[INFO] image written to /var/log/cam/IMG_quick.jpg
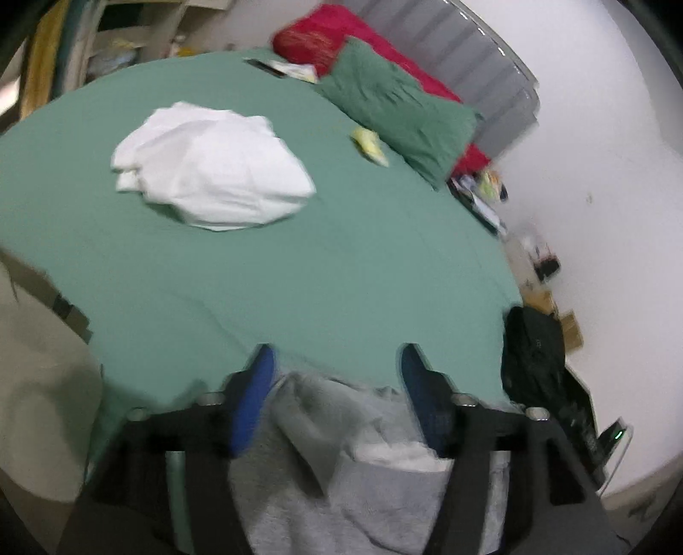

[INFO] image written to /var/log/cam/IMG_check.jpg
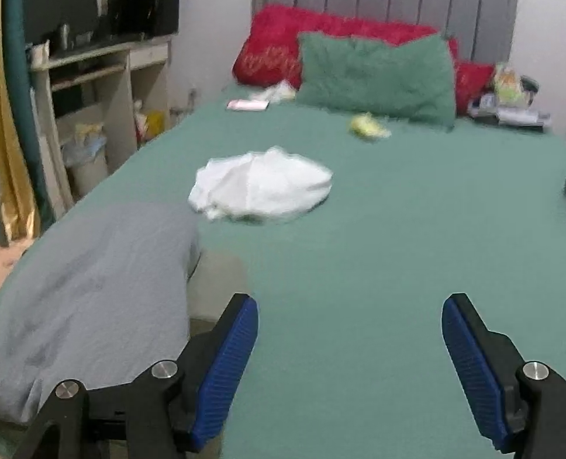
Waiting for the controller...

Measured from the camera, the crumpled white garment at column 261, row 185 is 676 mm away.
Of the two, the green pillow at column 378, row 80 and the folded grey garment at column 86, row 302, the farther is the green pillow.
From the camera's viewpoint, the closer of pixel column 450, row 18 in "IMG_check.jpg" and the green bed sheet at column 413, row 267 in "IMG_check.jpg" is the green bed sheet at column 413, row 267 in "IMG_check.jpg".
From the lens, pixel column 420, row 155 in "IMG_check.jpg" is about 938 mm away.
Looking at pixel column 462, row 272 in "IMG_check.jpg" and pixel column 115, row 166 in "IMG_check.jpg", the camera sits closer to pixel column 462, row 272 in "IMG_check.jpg".
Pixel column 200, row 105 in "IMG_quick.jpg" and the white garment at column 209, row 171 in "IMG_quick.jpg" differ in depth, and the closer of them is the white garment at column 209, row 171 in "IMG_quick.jpg".
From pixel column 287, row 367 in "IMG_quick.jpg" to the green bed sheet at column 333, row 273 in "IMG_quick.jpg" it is 148 mm.
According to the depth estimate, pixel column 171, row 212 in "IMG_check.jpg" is 443 mm from the camera.
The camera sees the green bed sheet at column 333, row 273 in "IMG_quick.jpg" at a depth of 349 mm.
